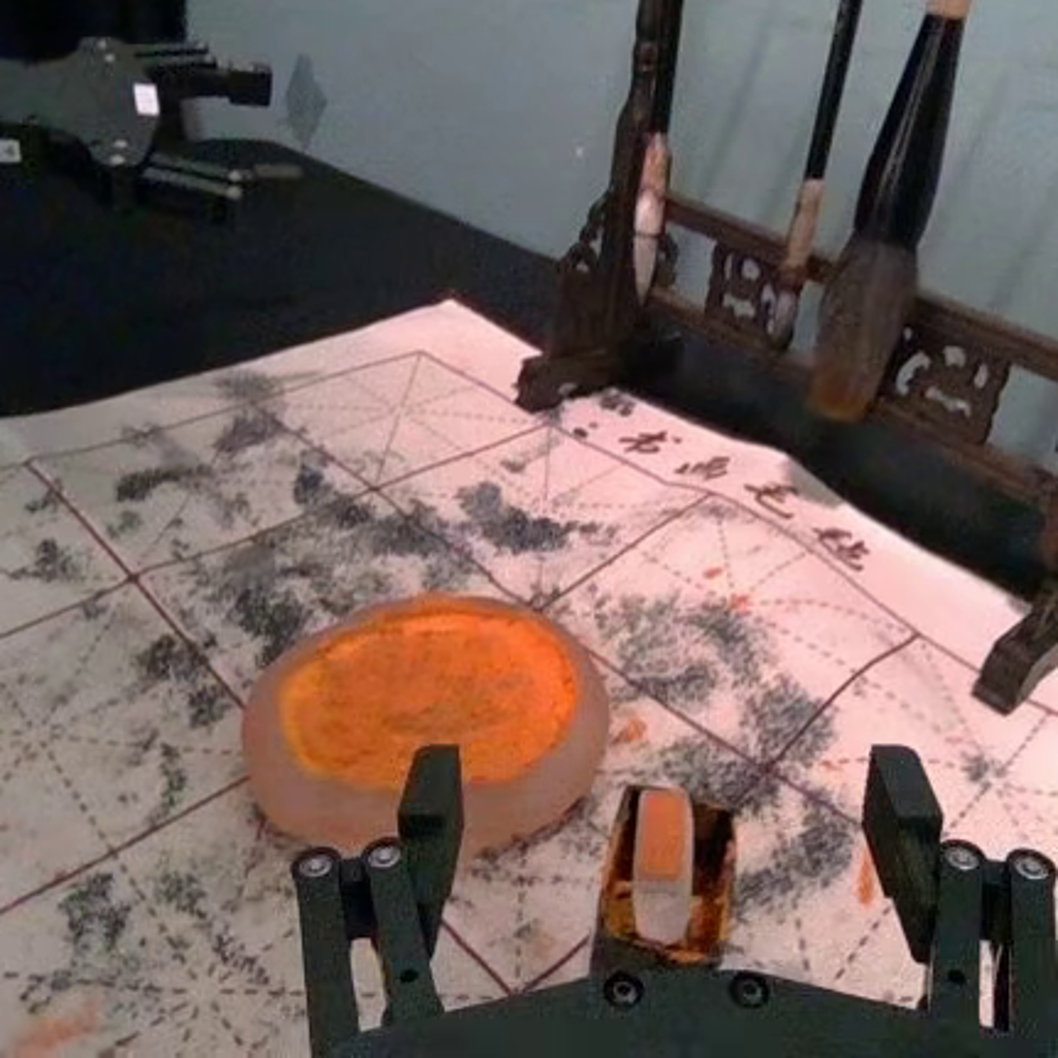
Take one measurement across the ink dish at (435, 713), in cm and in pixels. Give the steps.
Physical size ≈ 10.3 cm
Opposite edges: (245, 713), (607, 735)
Size in the image = sqrt((607 - 245)^2 + (735 - 713)^2) = 363 px
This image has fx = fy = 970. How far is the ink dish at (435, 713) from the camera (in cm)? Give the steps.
Depth = focal length * physical size / size in the image = 970 * 10.3 / 363 = 27.5 cm
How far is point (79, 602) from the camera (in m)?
0.323
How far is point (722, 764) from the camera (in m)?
0.290
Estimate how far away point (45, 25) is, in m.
0.851
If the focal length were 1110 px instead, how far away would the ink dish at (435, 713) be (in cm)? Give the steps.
Depth = focal length * physical size / size in the image = 1110 * 10.3 / 363 = 31.5 cm
